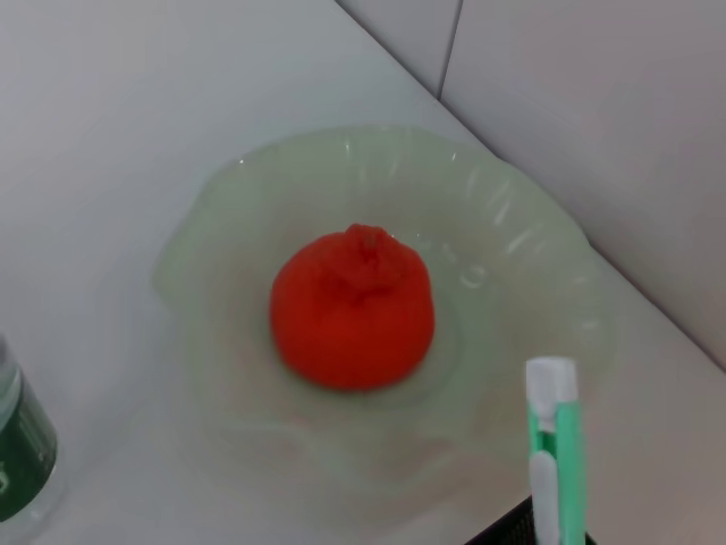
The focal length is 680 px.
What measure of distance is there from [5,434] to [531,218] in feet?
0.901

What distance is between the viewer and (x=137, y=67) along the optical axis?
50.1cm

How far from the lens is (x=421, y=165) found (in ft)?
1.335

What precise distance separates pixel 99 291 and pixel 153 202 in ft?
0.233

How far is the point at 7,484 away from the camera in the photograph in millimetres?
254

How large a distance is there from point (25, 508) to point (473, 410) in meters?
0.207

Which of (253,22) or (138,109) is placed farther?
(253,22)

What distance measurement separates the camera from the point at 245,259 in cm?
36.6

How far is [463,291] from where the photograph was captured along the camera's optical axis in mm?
395

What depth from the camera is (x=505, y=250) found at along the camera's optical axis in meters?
0.392

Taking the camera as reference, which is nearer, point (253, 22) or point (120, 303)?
point (120, 303)

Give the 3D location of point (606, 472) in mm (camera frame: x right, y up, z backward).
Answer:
(116, -98, -341)

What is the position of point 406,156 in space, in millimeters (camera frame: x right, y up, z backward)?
(21, 70, -407)

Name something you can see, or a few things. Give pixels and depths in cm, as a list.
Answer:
- plate (521, 237): 38.7 cm

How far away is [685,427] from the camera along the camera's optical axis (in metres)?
0.363

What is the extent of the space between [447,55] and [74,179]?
0.268 metres

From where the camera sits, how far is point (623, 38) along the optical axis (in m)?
0.371

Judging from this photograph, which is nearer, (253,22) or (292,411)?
(292,411)
